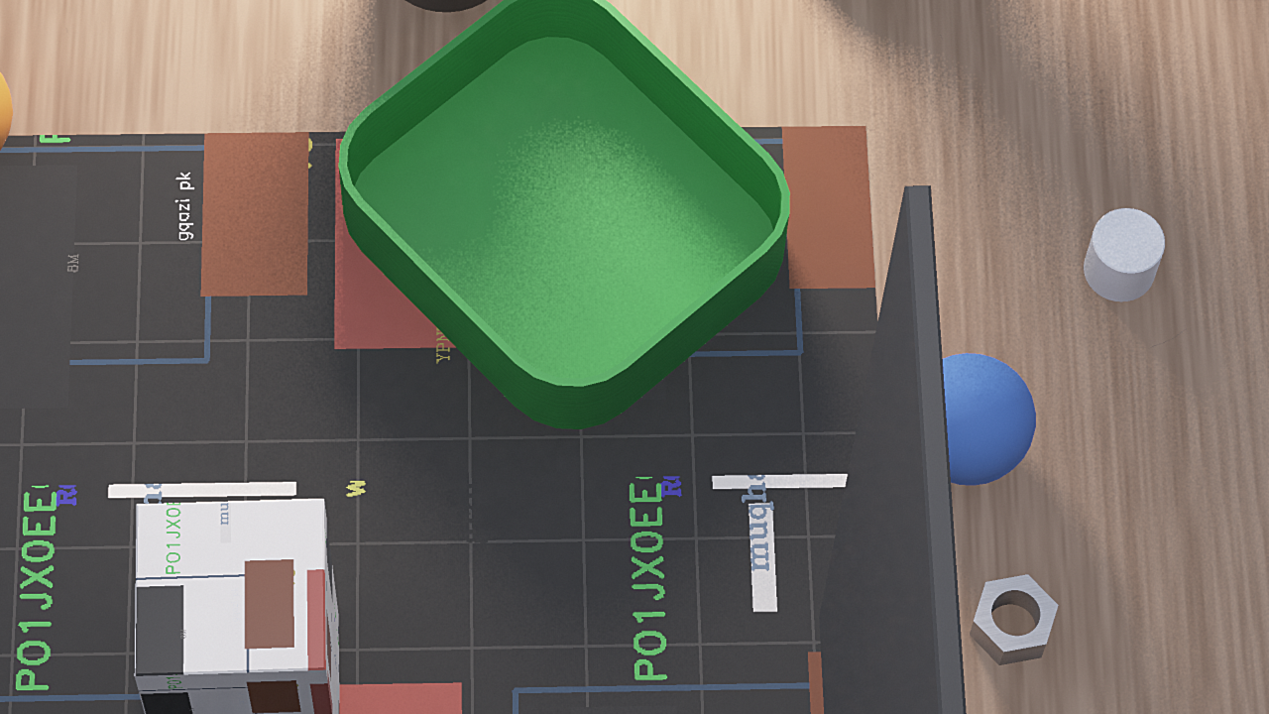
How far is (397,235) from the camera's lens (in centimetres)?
163.3

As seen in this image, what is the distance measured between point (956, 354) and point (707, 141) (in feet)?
0.482

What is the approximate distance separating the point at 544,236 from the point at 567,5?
106 mm

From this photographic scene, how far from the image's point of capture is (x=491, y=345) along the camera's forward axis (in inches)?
63.77

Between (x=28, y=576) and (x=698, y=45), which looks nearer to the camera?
(x=28, y=576)

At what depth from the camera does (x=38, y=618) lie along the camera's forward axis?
1604 mm

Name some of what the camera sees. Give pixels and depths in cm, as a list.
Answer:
- cylinder [1123,254]: 165.7 cm
- box [236,608]: 147.0 cm

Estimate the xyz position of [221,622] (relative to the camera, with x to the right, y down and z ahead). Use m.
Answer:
(-0.160, 0.103, 1.468)

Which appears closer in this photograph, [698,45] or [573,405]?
[573,405]

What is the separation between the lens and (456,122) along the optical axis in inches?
67.15

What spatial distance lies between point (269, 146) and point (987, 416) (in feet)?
1.154

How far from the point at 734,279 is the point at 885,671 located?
423 millimetres

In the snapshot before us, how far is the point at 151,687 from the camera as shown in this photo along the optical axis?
1.471 m

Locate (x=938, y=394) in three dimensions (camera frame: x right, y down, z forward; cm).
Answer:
(9.0, 1.1, 112.4)

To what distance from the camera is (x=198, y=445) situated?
163.9 centimetres

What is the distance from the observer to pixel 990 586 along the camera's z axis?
1.604 m

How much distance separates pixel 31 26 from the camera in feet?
5.657
